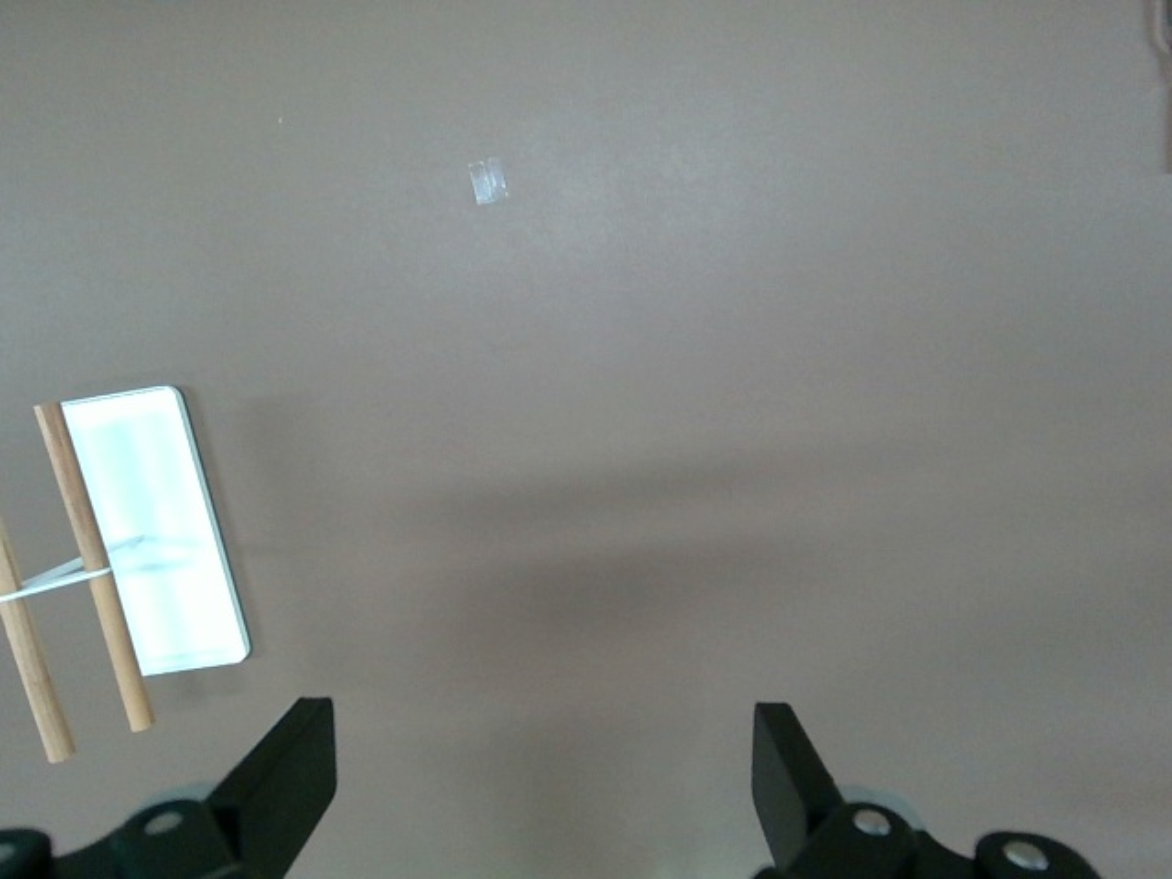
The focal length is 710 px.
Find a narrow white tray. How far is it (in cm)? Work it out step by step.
Location: (132, 438)
Endpoints: (120, 394), (198, 667)
Size in the image = √((198 − 120)² + (667 − 394)²) = 284 px
Actual size ≈ 24.1 cm
Depth = focal length × actual size / size in the image = 710 × 24.1 / 284 = 60.2 cm
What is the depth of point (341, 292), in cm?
55.2
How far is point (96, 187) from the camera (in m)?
0.545
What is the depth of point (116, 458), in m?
0.582
